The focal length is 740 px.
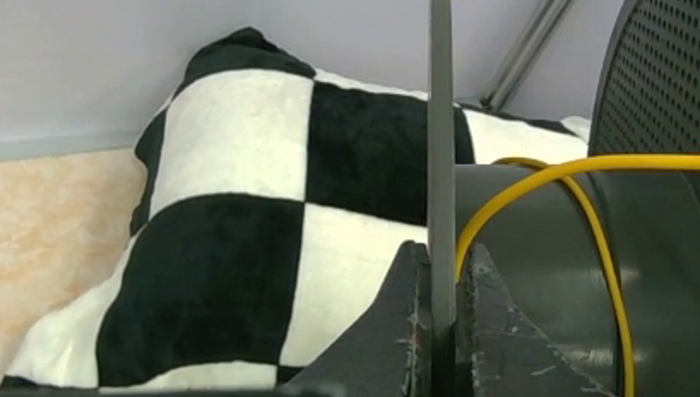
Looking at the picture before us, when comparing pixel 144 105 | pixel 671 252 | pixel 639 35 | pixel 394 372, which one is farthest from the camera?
pixel 144 105

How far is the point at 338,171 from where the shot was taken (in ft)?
2.082

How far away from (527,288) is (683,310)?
0.114 feet

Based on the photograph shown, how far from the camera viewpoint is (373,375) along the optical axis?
8.3cm

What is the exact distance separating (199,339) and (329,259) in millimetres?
120

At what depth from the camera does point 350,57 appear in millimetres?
923

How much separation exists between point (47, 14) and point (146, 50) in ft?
0.344

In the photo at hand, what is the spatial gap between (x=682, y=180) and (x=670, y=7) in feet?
0.143

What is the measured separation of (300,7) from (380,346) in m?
0.766

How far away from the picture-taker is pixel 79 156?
80.3 cm

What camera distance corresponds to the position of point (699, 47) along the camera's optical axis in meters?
0.160

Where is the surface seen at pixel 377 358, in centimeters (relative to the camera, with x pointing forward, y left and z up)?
(8.9, -0.4, -1.9)

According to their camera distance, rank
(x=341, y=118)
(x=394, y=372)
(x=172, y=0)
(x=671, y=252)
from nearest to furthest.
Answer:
1. (x=394, y=372)
2. (x=671, y=252)
3. (x=341, y=118)
4. (x=172, y=0)

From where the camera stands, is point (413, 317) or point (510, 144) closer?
point (413, 317)

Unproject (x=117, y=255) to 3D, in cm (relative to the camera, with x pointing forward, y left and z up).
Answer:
(74.5, 21.9, -5.4)

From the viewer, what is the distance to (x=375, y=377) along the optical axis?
0.273ft

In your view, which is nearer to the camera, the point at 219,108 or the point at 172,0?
the point at 219,108

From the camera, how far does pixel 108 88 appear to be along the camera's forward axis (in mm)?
807

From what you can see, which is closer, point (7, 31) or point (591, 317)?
point (591, 317)

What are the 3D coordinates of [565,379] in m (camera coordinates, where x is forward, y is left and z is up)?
(0.080, -0.024, -0.020)

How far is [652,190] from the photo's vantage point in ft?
0.562

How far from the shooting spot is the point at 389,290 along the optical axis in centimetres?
11.6

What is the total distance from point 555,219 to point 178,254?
18.55 inches
